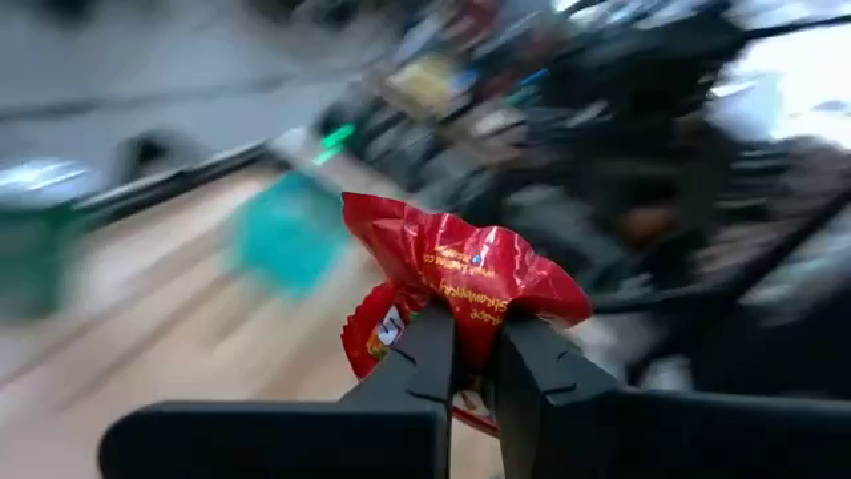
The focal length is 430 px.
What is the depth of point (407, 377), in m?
0.066
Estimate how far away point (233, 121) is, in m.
2.658
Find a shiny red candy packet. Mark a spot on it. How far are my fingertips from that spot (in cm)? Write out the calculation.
Where the fingertips would meet: pixel (468, 318), depth ≈ 11.0 cm
Shiny red candy packet: pixel (444, 258), depth ≈ 9.9 cm
Ahead = object depth − fingertip depth = 9.9 − 11.0 = -1.1 cm
Right of the fingertips ≈ -0.6 cm
Down from the fingertips ≈ -1.6 cm
Total distance = √(ahead² + right² + down²) = √((-1.1)² + (-0.6)² + (-1.6)²) = 2.0 cm
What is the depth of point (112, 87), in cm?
229.0
